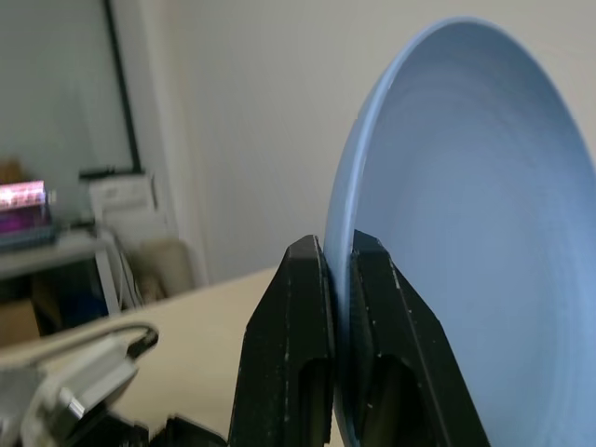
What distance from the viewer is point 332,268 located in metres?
0.08

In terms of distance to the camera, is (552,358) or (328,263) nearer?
(328,263)

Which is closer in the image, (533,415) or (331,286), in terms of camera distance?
(331,286)

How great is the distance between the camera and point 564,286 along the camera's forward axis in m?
0.18

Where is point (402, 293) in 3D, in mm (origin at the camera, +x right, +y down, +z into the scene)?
(20, 13, 67)

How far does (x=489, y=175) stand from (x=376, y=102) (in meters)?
0.10

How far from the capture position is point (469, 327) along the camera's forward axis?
0.15 metres

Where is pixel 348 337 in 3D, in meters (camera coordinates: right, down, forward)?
(0.011, 0.022, 0.070)

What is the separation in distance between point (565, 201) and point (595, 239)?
0.02 metres

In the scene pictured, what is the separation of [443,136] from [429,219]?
3.3 centimetres

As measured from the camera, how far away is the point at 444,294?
13.9 cm

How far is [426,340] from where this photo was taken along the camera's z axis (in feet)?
0.20

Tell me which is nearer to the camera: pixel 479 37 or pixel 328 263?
pixel 328 263

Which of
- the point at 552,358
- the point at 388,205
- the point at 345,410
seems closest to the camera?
the point at 345,410

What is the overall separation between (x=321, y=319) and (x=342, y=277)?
0.01 meters

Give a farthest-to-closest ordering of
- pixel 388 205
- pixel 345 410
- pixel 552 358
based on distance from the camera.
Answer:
pixel 552 358 > pixel 388 205 > pixel 345 410

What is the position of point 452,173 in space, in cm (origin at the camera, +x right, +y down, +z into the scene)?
(6.3, -2.0, 14.6)

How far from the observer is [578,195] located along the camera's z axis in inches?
7.08

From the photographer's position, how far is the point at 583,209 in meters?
0.18

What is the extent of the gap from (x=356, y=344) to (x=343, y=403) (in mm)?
13

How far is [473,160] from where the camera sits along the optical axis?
15.5 centimetres

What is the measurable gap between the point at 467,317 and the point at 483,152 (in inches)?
2.79

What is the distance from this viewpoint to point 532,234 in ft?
0.58
